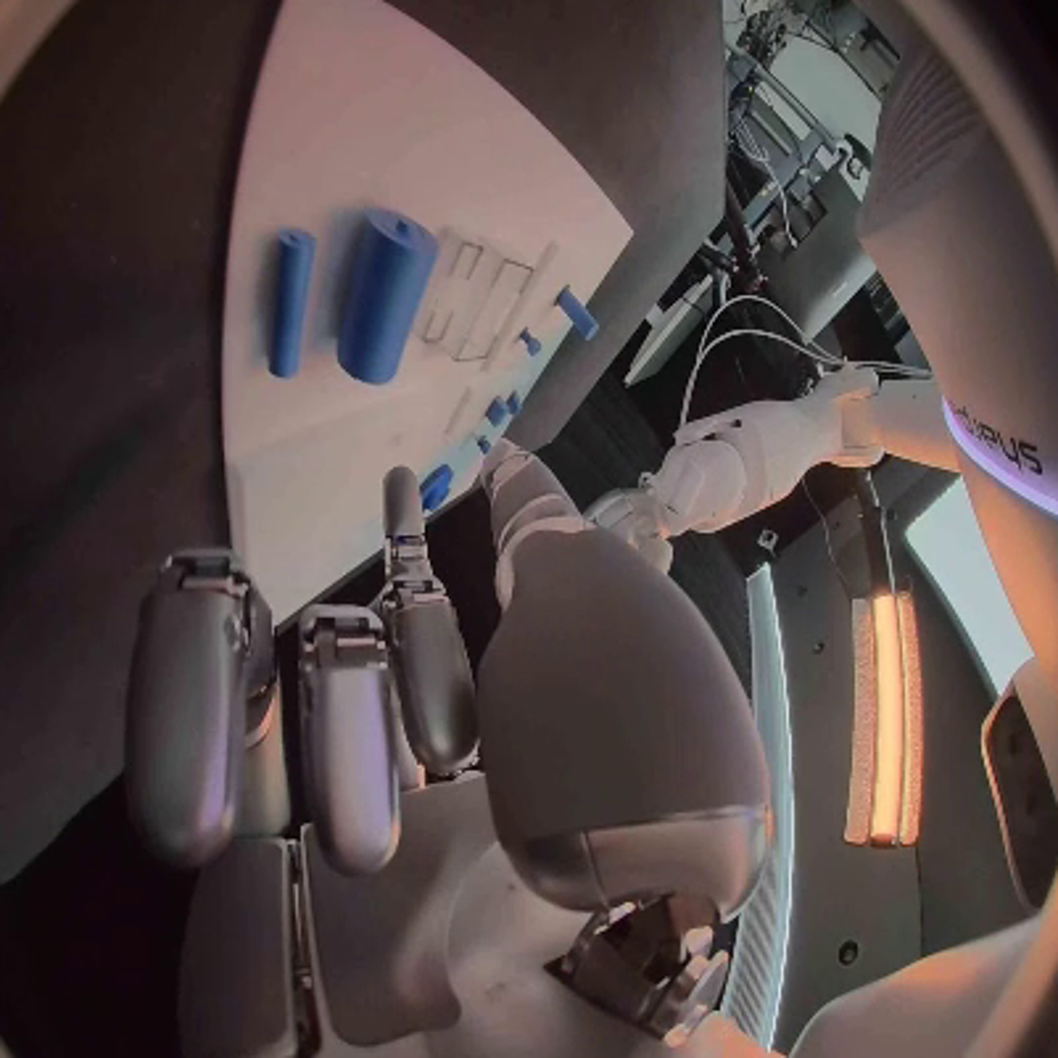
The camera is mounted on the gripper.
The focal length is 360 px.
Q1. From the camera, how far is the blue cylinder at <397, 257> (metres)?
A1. 0.114 metres

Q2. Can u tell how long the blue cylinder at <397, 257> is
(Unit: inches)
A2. 2.4 inches

